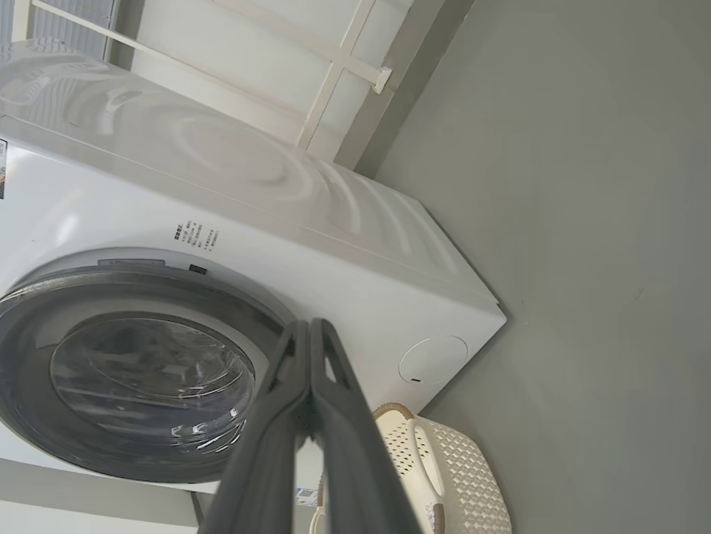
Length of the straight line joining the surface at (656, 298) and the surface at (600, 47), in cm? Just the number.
38.8

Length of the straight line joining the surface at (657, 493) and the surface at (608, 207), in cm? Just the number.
31.3

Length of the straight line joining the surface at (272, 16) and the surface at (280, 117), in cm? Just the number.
25.6

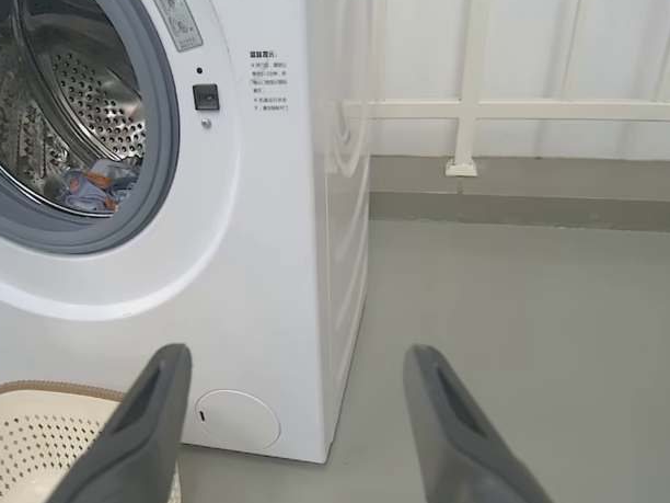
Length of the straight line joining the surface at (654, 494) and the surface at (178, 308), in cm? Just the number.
55.1

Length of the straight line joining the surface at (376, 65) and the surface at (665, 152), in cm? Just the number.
66.8

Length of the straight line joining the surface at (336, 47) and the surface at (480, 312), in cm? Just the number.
57.0

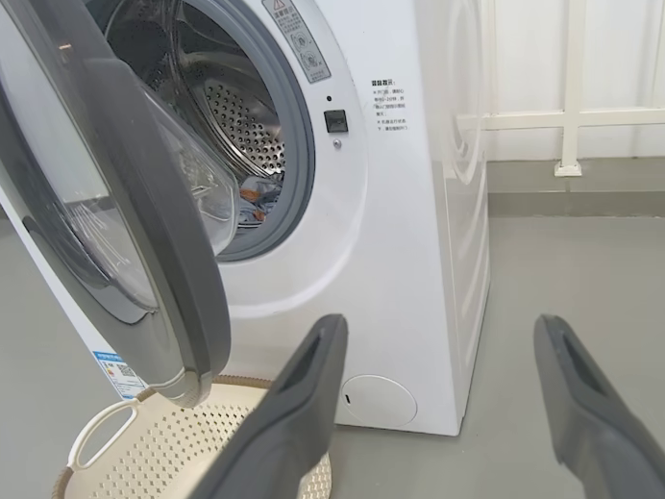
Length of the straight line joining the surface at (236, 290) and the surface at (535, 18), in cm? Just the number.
92.0

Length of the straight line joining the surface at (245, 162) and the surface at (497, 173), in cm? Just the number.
70.7

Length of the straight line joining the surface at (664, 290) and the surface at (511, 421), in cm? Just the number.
43.5

